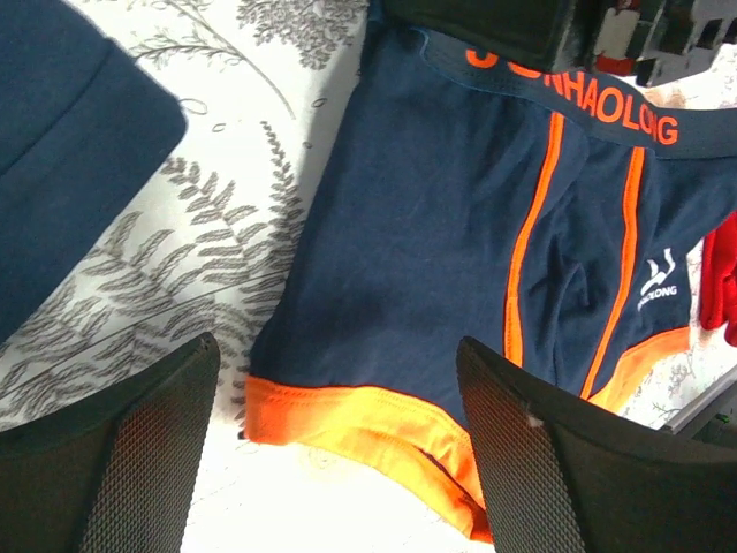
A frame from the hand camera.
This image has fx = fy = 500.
Prompt: Which lateral direction increases the gripper's distance from the dark blue cloth at 19,129?
A. right B. left
Response: A.

Prompt: Looking at this image, if the gripper moves 10 in forward, will the fingertips stop short of the white logo at 660,275?
A. No B. Yes
Response: A.

Prompt: Versus the dark blue cloth at 19,129, is the white logo at 660,275 closer or farther in camera depth?
A. closer B. farther
Response: B.

